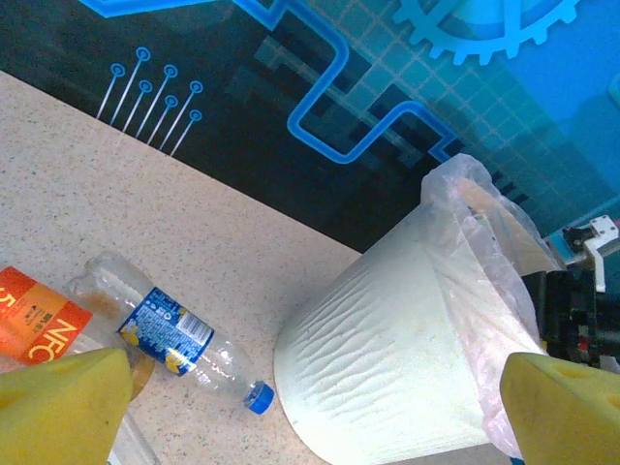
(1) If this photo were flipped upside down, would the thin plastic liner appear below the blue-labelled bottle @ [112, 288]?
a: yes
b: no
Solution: a
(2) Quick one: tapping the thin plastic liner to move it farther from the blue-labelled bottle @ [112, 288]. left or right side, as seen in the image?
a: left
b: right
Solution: a
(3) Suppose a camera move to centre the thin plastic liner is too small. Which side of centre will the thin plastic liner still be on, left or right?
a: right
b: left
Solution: a
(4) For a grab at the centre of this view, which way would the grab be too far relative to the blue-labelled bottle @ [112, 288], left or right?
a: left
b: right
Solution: b
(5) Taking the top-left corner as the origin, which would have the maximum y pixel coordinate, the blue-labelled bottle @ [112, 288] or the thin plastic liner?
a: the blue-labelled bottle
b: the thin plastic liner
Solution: a
